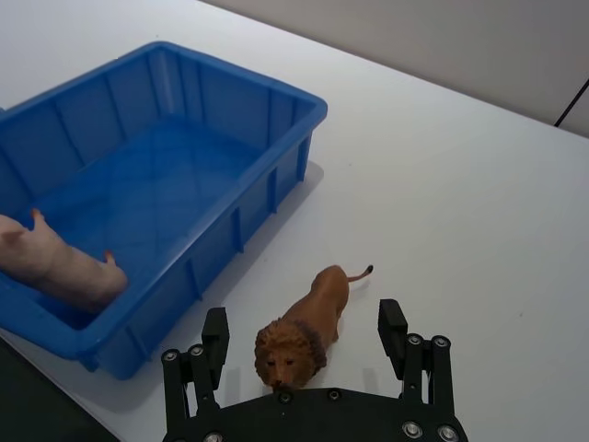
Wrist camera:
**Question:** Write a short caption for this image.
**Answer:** Robot gripper reaching for a toy lion

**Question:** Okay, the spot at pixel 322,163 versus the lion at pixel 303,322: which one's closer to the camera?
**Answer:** The lion at pixel 303,322 is in front.

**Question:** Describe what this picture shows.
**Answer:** A black robotic gripper is positioned around a brown toy lion on a white table, next to a blue plastic bin with a pale pink toy animal inside.

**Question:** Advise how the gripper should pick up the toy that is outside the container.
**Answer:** Close the fingers gently around the sides of its body, avoiding the thin tail.

